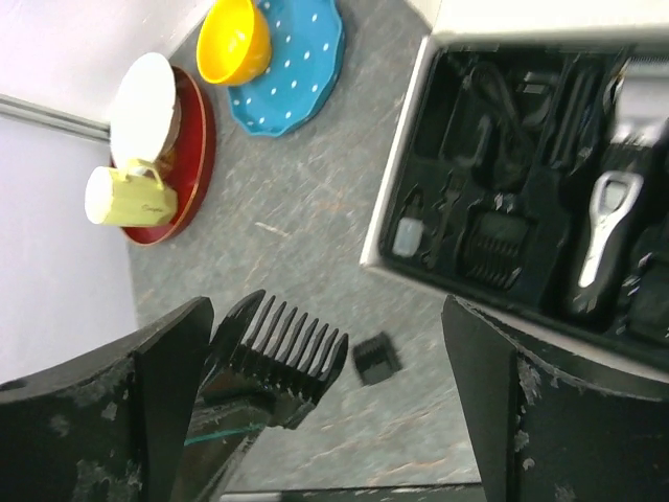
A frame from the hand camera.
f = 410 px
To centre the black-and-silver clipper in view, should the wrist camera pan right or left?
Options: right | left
right
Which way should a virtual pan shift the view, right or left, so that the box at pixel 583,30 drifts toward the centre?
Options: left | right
right
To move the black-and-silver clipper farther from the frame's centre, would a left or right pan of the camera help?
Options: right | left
left
